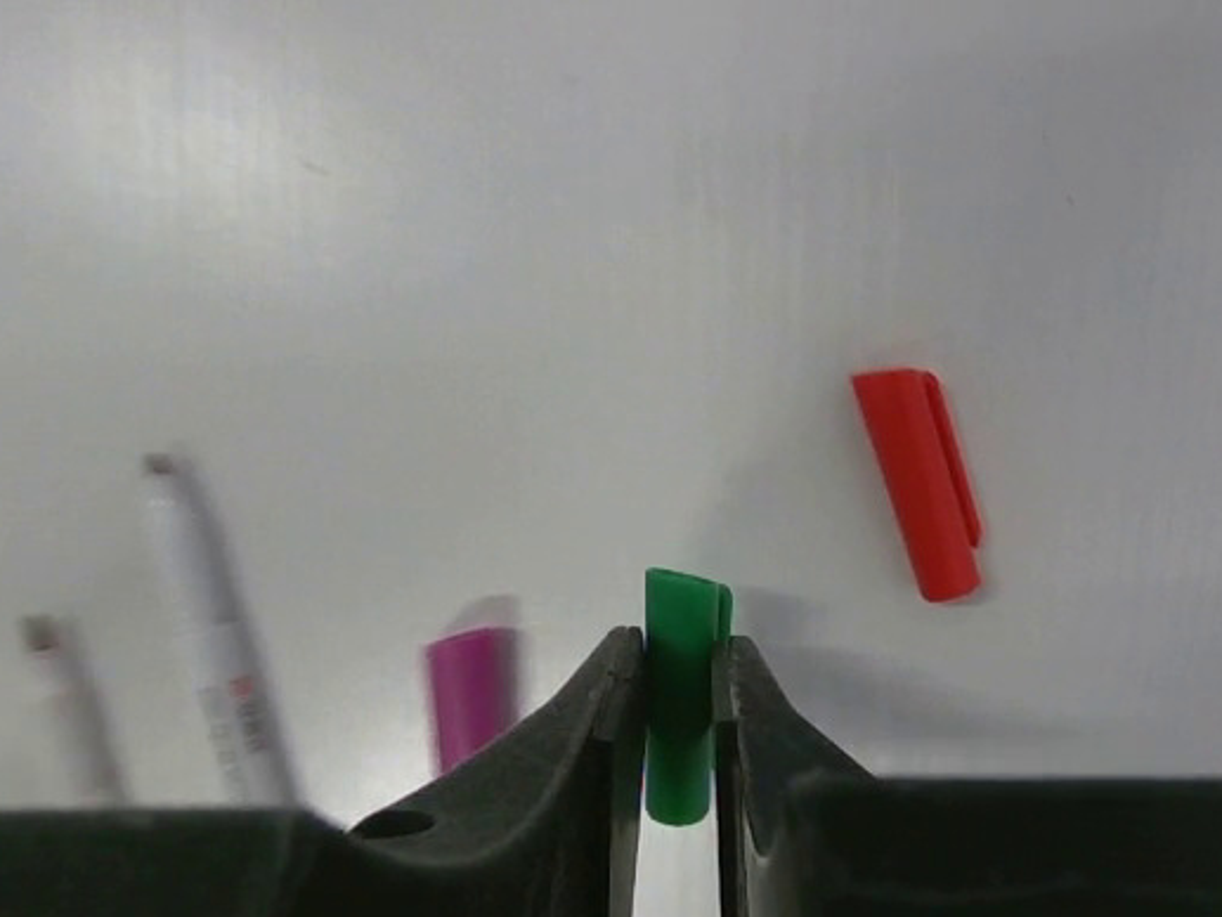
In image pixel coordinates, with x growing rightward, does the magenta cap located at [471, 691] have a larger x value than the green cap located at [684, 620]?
No.
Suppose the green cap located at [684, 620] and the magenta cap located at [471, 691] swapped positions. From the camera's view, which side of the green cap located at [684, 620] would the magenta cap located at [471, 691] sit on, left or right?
Right.
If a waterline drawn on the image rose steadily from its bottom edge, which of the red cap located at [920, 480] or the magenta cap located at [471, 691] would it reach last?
The red cap.
